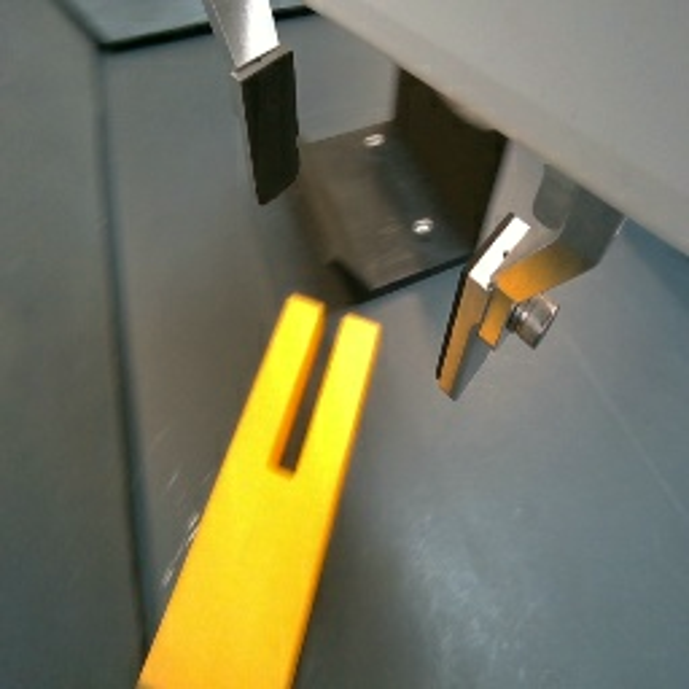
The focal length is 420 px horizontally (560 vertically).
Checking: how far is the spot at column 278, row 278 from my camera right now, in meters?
About 0.27 m.

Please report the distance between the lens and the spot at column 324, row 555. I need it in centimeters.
Approximately 19 cm.

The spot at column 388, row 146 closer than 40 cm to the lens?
yep

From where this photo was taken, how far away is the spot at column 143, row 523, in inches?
It's roughly 8 in from the lens.

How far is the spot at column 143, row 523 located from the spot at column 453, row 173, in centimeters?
Around 23 cm, point to point.

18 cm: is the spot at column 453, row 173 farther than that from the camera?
yep

